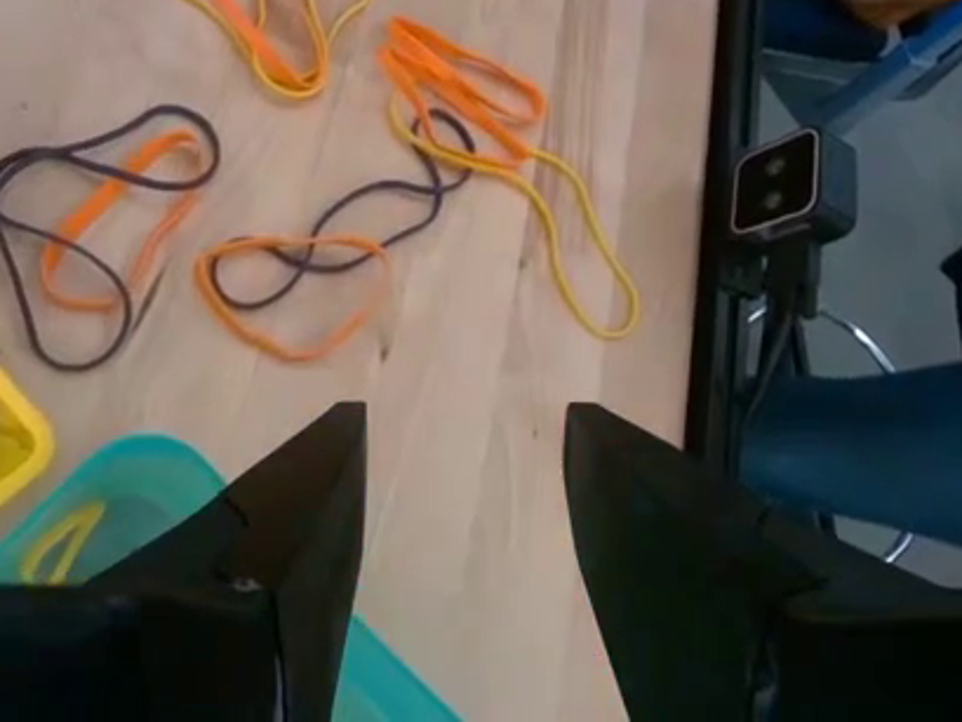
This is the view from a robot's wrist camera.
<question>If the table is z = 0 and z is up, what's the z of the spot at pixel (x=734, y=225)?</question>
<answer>About 1.5 centimetres.</answer>
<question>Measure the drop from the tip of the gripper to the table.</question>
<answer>About 16.3 centimetres.</answer>
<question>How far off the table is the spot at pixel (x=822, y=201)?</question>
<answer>About 5.6 centimetres.</answer>
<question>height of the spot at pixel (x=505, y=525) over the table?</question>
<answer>About 0.0 centimetres.</answer>
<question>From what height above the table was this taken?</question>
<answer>About 26.3 centimetres.</answer>
